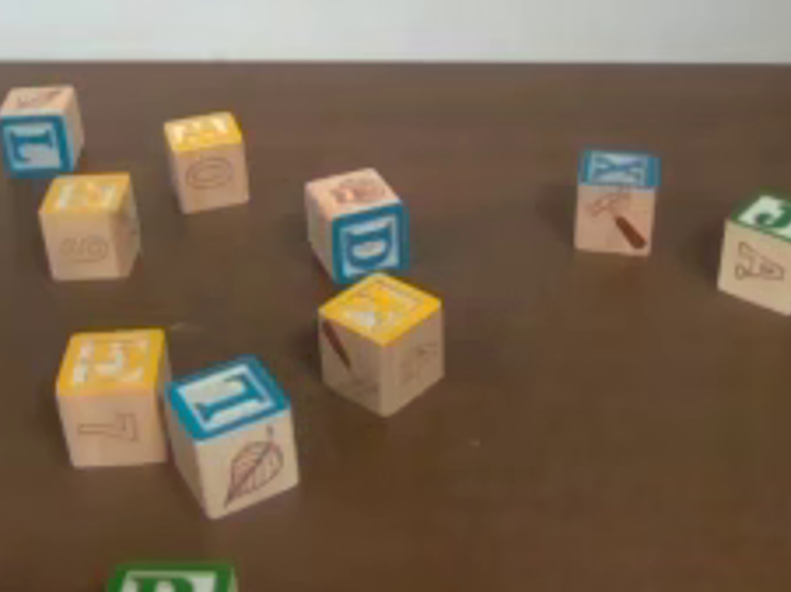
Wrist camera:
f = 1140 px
**Question:** How wide is the yellow-faced cube @ (379, 324), for grasping purposes?
[A] 3.9 cm [B] 0.4 cm [C] 0.9 cm [D] 1.8 cm
**Answer:** A

